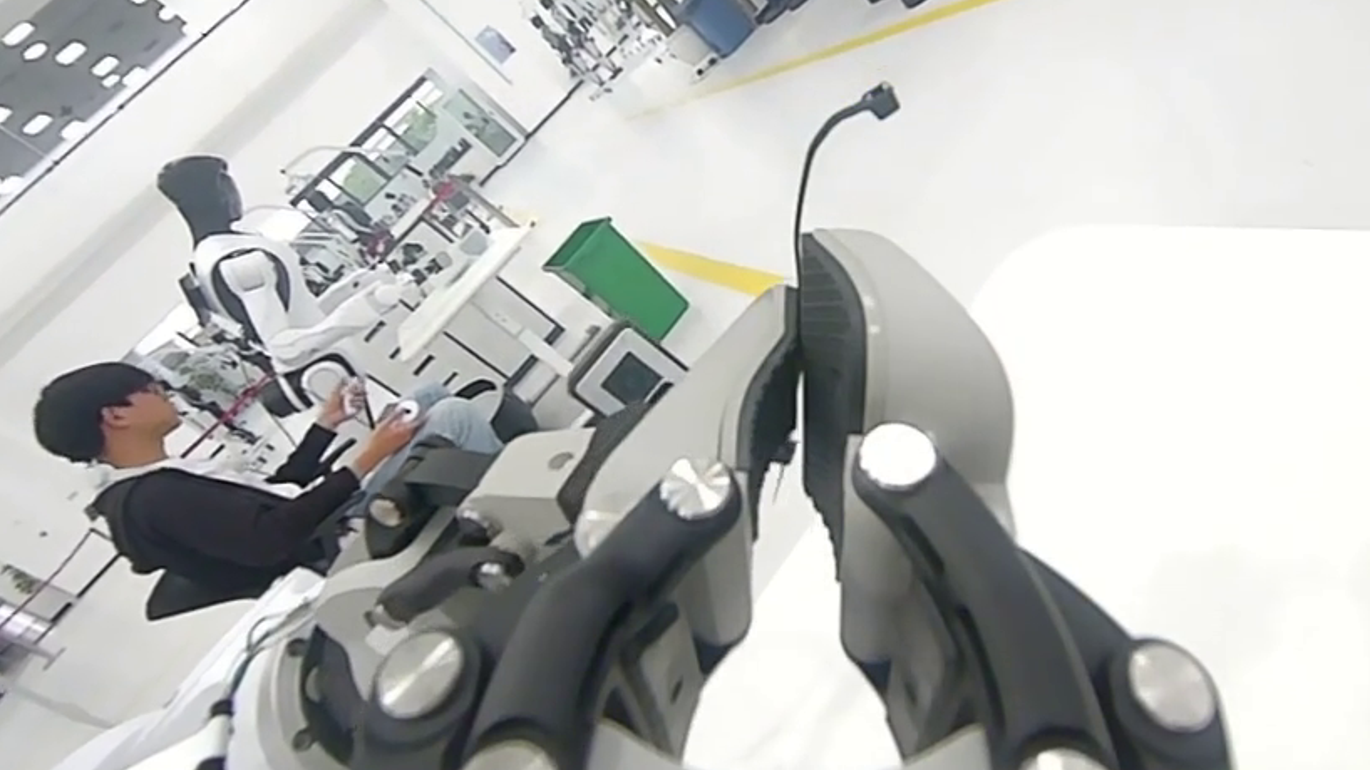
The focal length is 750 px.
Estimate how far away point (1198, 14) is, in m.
1.84
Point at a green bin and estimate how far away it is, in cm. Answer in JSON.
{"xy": [592, 260], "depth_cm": 254.8}
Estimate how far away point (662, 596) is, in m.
0.08
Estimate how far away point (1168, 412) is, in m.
0.36
